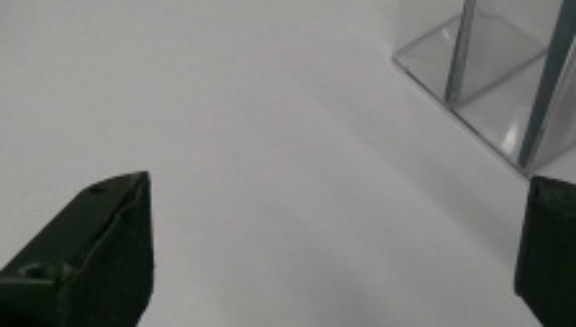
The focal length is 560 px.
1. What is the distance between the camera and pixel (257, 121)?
That's 0.246 m.
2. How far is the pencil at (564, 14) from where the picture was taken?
Looks like 0.154 m.
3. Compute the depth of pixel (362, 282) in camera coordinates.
Somewhere near 0.198 m.
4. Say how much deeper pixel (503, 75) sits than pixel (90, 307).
About 0.120 m.
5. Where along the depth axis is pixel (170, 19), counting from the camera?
Its depth is about 0.294 m.
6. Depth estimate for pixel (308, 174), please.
It's roughly 0.227 m from the lens.
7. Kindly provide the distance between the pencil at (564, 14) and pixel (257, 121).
It comes to 0.131 m.
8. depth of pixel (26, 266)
The depth is 0.068 m.
